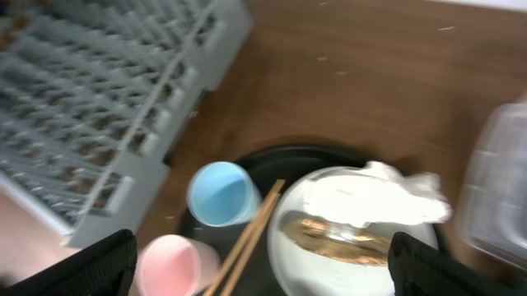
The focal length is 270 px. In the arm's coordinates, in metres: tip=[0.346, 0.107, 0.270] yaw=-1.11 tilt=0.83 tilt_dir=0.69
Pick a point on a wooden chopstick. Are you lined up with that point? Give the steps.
Wooden chopstick: at (253, 230)
Going straight down, the gripper lands at: (310, 249)
Gap right in the image ~ -0.079 m
Gap up in the image ~ 0.025 m
Image right, in the arm's axes = (cos(yaw), sin(yaw)) = (cos(-1.11), sin(-1.11)) = (0.445, -0.896)
Image up, in the arm's axes = (-sin(yaw), cos(yaw)) = (0.896, 0.445)
Move = gap right * image right + gap up * image up = -0.079 * (0.445, -0.896) + 0.025 * (0.896, 0.445) = (-0.013, 0.082) m
Target = tip + move = (0.346, 0.107) + (-0.013, 0.082) = (0.333, 0.189) m
Length of the move = sqrt((-0.013)**2 + 0.082**2) = 0.083 m
Lined up (within 0.02 m)? 0.083 >= 0.02, so no
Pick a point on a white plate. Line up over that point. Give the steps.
White plate: at (311, 275)
Going straight down, the gripper lands at: (310, 249)
Gap right in the image ~ -0.002 m
Gap up in the image ~ -0.029 m
Image right, in the arm's axes = (cos(yaw), sin(yaw)) = (cos(-1.11), sin(-1.11)) = (0.445, -0.896)
Image up, in the arm's axes = (-sin(yaw), cos(yaw)) = (0.896, 0.445)
Move = gap right * image right + gap up * image up = -0.002 * (0.445, -0.896) + (-0.029) * (0.896, 0.445) = (-0.027, -0.011) m
Target = tip + move = (0.346, 0.107) + (-0.027, -0.011) = (0.319, 0.096) m
Length of the move = sqrt((-0.027)**2 + (-0.011)**2) = 0.029 m
Lined up to begin with (within 0.02 m)? 0.029 >= 0.02, so no
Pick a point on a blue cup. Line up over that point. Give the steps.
Blue cup: at (224, 200)
Going straight down, the gripper lands at: (310, 249)
Gap right in the image ~ -0.111 m
Gap up in the image ~ 0.062 m
Image right, in the arm's axes = (cos(yaw), sin(yaw)) = (cos(-1.11), sin(-1.11)) = (0.445, -0.896)
Image up, in the arm's axes = (-sin(yaw), cos(yaw)) = (0.896, 0.445)
Move = gap right * image right + gap up * image up = -0.111 * (0.445, -0.896) + 0.062 * (0.896, 0.445) = (0.006, 0.127) m
Target = tip + move = (0.346, 0.107) + (0.006, 0.127) = (0.352, 0.234) m
Length of the move = sqrt(0.006**2 + 0.127**2) = 0.127 m
Lined up to begin with (within 0.02 m)? 0.127 >= 0.02, so no
